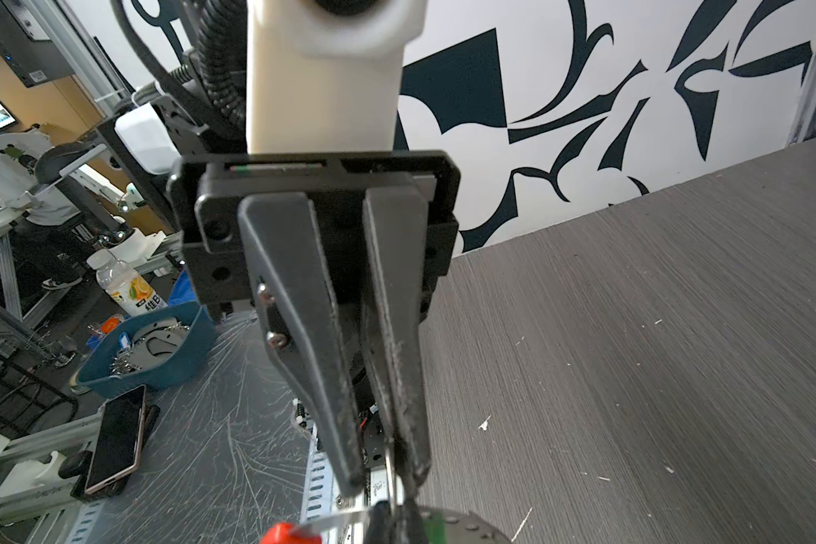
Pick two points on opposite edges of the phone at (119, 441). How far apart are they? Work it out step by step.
Actual span ≈ 15.8 cm
Edges: (109, 484), (131, 391)
Span in the image = sqrt((131 - 109)^2 + (484 - 391)^2) = 96 px
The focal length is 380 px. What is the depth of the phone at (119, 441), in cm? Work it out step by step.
Depth = focal length * actual span / span in the image = 380 * 15.8 / 96 = 62.5 cm
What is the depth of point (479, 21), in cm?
53.0
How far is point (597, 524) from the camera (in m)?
0.343
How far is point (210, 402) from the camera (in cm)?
62.6
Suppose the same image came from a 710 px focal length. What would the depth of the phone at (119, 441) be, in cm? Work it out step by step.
Depth = focal length * actual span / span in the image = 710 * 15.8 / 96 = 116.9 cm
